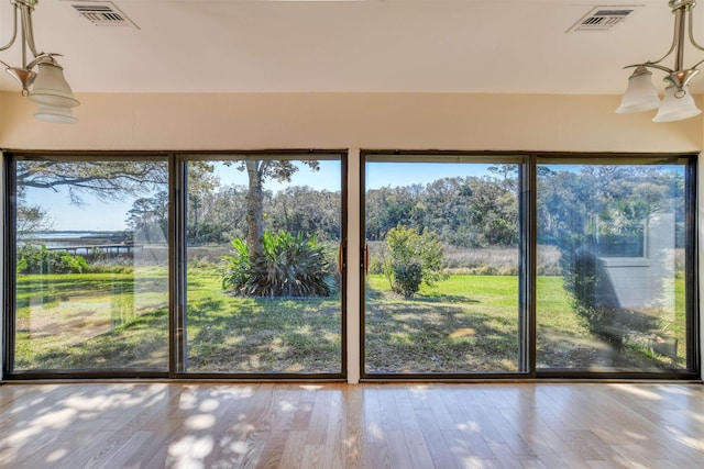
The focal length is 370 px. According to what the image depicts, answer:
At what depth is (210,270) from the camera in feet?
11.8

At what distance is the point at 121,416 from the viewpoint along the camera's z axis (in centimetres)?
283

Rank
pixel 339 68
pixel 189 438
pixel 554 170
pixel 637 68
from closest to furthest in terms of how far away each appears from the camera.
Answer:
pixel 637 68 < pixel 189 438 < pixel 339 68 < pixel 554 170

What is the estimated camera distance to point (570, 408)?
300 cm

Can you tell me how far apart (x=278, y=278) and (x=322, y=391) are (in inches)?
43.6

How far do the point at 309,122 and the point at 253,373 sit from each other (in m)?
2.42

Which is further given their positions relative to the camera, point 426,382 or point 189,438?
point 426,382

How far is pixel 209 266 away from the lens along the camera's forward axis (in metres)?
3.60

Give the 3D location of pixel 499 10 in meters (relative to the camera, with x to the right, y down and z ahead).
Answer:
(0.89, -1.34, 2.24)

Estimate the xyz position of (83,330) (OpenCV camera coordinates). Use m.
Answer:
(-2.59, 0.92, 3.61)

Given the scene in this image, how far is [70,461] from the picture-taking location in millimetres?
2283

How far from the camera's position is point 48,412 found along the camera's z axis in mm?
2896

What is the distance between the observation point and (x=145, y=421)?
109 inches

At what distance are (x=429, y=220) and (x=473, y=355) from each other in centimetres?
136

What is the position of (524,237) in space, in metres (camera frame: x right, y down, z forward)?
(1.65, 0.03, 3.59)

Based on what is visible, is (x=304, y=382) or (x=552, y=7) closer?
(x=552, y=7)

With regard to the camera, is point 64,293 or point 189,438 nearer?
point 189,438

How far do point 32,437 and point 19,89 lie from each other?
9.77 ft

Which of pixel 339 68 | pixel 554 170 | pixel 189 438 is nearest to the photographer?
pixel 189 438

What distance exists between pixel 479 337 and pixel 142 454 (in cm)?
287

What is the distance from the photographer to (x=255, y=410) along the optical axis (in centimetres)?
294

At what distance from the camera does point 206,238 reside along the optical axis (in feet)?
11.8

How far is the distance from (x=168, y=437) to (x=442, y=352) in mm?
2373
